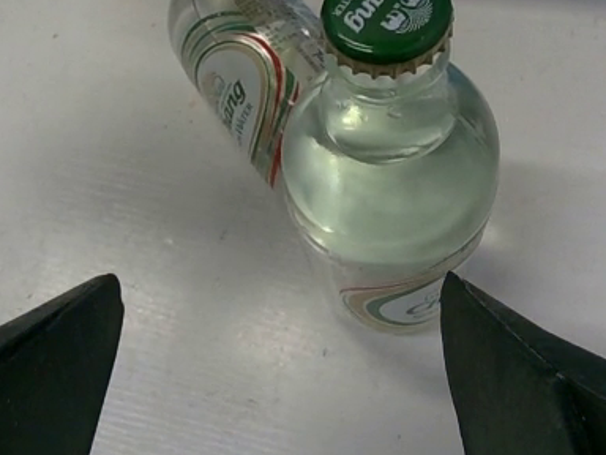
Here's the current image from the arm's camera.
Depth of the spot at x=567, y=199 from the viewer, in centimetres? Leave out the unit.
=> 28.2
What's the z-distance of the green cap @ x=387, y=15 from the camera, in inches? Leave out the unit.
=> 5.0
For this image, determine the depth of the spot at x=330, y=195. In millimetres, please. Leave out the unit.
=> 167
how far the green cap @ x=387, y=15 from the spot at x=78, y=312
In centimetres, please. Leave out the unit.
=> 8.6
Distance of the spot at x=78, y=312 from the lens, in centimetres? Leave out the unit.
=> 12.1
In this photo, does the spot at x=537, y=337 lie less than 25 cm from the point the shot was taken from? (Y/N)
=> Y
